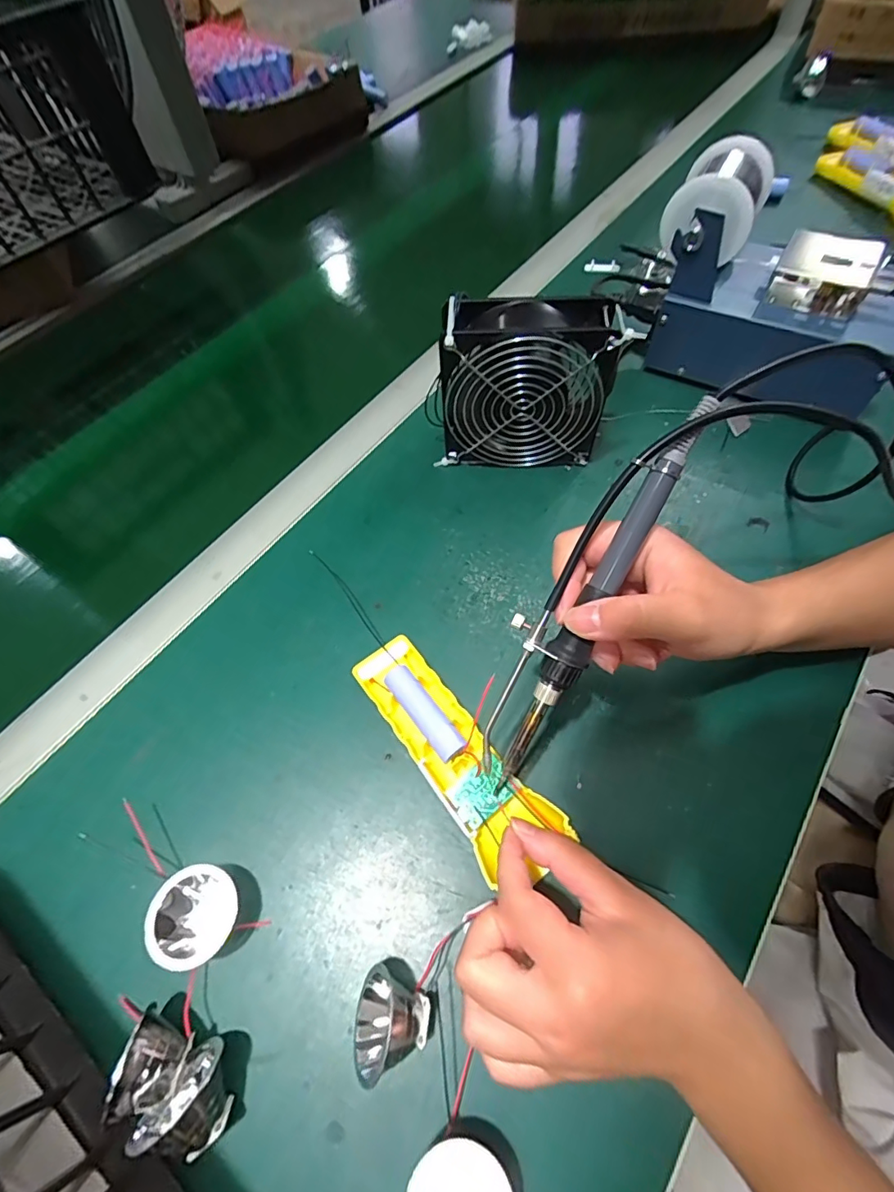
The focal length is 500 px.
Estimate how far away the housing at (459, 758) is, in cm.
30.1
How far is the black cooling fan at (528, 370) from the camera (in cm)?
39.1
